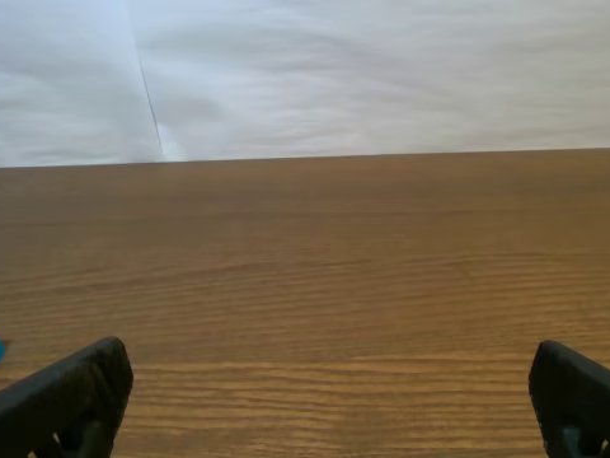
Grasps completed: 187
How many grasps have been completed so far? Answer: 187 grasps have been completed.
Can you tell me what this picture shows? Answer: A mostly empty brown wooden surface with a white, sheet-like backdrop behind it and two dark gripper fingers at the lower corners.
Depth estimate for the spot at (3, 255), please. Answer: 18.4 in
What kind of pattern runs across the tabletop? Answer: It has a wood-grain pattern of streaks running mostly from side to side.
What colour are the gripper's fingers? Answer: The gripper's fingers are black.
